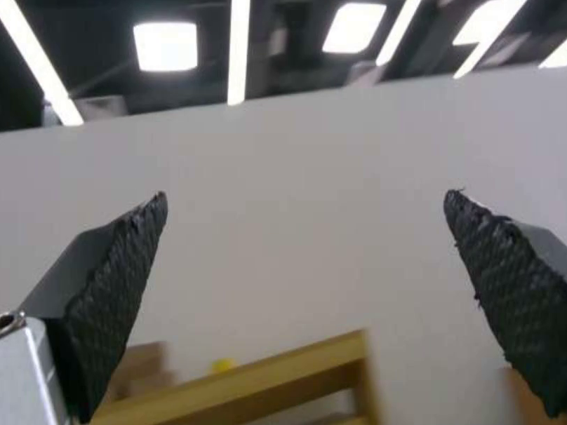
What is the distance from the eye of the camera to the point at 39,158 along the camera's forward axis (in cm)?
125.7

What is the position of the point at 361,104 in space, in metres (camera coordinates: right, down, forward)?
(0.633, -0.658, 2.741)

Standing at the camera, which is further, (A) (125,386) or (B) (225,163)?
(B) (225,163)

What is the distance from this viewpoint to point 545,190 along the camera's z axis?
2834mm

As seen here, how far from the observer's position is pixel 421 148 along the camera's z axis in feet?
8.944

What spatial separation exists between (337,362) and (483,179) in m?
1.871

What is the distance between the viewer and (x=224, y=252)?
2.246 metres

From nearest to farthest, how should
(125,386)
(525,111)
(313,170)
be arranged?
1. (125,386)
2. (313,170)
3. (525,111)

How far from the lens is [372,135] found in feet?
8.790

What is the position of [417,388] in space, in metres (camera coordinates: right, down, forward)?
(0.870, 0.851, 2.214)

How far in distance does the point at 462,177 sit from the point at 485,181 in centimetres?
19.7

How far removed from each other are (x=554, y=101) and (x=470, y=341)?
1.973 meters

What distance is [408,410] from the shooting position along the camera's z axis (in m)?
2.165

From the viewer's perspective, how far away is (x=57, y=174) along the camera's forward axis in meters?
1.269

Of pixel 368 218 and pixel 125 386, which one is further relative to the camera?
pixel 368 218

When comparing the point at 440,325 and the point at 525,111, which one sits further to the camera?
the point at 525,111

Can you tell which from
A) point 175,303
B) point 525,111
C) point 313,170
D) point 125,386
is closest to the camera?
point 125,386

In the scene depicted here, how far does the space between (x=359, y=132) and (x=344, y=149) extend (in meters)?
0.180

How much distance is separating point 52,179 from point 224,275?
44.59 inches

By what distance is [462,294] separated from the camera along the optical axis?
8.048 ft

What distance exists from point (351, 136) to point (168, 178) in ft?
4.532

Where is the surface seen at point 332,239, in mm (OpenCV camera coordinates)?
(349, 139, 2397)

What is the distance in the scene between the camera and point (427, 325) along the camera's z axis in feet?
7.691
